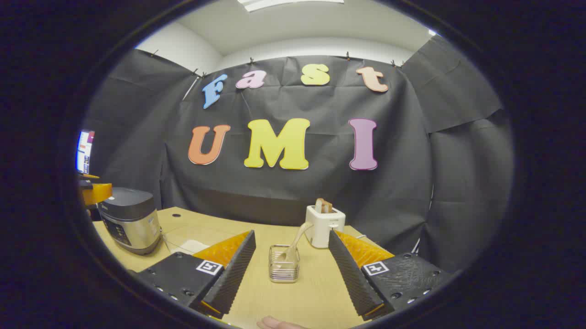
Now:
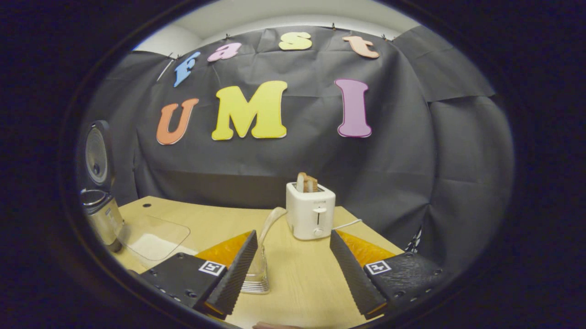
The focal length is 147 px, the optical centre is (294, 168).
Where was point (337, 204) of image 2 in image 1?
[346, 223]
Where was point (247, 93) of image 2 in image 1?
[276, 128]
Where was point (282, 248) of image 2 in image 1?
[303, 254]
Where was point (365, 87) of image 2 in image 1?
[374, 124]
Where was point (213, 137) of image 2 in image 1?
[245, 164]
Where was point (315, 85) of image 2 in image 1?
[332, 123]
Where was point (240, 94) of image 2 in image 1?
[270, 128]
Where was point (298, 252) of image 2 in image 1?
[315, 257]
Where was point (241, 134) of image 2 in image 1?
[271, 164]
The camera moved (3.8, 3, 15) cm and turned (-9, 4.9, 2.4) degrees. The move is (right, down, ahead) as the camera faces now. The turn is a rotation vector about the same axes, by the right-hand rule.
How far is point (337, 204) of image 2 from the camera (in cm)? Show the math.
In image 1: (346, 223)
Lens distortion: too large to triangulate
Estimated depth ≈ 65.9 cm
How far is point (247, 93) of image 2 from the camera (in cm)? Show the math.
In image 1: (276, 128)
Lens distortion: too large to triangulate
Estimated depth ≈ 58.0 cm
